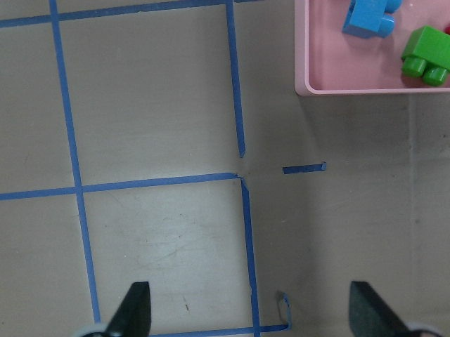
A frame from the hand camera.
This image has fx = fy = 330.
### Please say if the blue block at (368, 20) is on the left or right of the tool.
Right

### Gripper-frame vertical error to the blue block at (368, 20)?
Up 21.5 centimeters

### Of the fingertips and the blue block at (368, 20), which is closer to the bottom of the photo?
The fingertips

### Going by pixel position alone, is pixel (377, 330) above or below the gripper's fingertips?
Below

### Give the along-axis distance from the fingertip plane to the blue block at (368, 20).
27.4 centimeters

